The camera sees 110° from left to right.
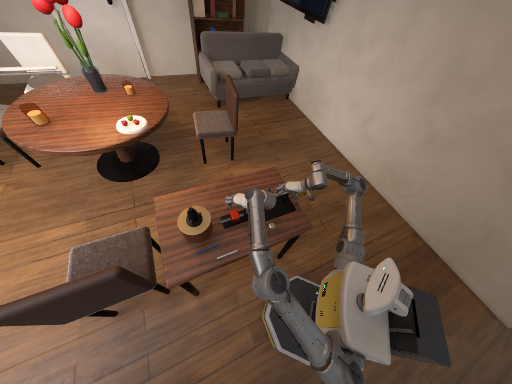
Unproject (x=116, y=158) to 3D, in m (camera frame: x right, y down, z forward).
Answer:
(-1.780, -0.427, 2.298)

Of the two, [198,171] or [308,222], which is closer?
[308,222]

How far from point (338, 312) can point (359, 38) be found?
3.018 m

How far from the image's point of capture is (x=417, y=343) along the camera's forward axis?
56.6 cm

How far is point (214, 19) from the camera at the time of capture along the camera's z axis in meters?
3.045

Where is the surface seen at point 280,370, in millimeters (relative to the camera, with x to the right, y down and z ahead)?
(188, 1370, 1382)

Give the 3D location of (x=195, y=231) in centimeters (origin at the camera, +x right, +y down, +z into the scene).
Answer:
(-31.8, 20.8, 94.7)

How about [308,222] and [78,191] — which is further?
[78,191]

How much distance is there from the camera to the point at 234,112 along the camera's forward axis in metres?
1.982

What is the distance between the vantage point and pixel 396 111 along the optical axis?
2.104m

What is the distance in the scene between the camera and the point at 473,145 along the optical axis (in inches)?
64.06

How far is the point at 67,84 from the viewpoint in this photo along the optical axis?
1887 millimetres

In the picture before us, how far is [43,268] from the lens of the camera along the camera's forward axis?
1577mm

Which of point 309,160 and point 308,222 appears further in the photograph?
point 309,160

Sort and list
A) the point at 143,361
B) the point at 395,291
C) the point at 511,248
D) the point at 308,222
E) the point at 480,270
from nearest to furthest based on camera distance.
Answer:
the point at 395,291 → the point at 308,222 → the point at 143,361 → the point at 511,248 → the point at 480,270

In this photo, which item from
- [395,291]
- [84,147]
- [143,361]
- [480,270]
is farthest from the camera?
[480,270]

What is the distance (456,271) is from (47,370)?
3.749 m

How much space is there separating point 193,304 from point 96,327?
28.35 inches

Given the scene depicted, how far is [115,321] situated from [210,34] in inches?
157.01

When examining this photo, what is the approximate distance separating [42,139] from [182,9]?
3267 mm

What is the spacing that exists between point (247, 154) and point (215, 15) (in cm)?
254.2

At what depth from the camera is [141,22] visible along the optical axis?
10.017 feet

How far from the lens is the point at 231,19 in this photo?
313.6 cm
